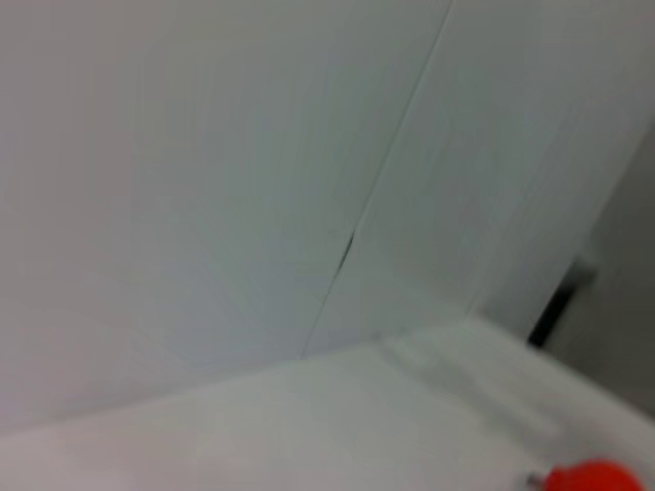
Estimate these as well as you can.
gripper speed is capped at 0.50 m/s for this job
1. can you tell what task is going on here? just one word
unclear
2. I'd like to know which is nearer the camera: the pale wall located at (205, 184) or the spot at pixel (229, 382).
The pale wall located at (205, 184) is in front.
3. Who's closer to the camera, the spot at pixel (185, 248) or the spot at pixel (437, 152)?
The spot at pixel (185, 248) is nearer.
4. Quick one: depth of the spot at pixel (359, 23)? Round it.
Estimated at 47 cm.
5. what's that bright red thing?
it's a rounded red object that's cut off by the edge of the photo, so it's hard to say exactly what it is.
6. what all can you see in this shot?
there are pale panels with a seam, a white surface, a dark blurry bit off to the side and part of a rounded thing near the bottom corner.
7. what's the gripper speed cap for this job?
the gripper speed is capped at 0.50 m/s.
